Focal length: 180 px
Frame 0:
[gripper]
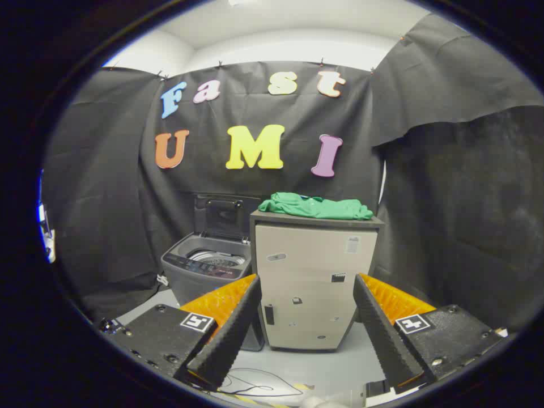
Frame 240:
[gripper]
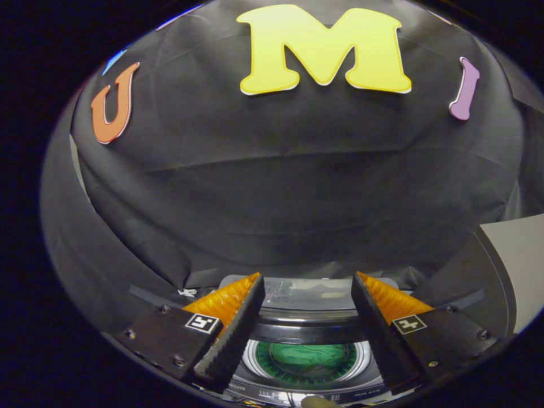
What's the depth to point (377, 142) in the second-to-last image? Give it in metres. Approximately 0.883 m.
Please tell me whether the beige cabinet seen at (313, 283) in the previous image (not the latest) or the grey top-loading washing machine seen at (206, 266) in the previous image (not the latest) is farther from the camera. The grey top-loading washing machine.
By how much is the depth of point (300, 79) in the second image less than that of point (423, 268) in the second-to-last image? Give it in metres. 0.289 m.
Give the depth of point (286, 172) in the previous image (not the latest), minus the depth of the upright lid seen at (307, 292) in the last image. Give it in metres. 0.815 m.
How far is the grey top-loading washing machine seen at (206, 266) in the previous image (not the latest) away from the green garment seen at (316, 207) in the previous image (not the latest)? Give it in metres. Approximately 0.477 m.
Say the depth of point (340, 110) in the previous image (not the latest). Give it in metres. Approximately 0.967 m.
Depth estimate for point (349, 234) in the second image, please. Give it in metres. Approximately 0.601 m.
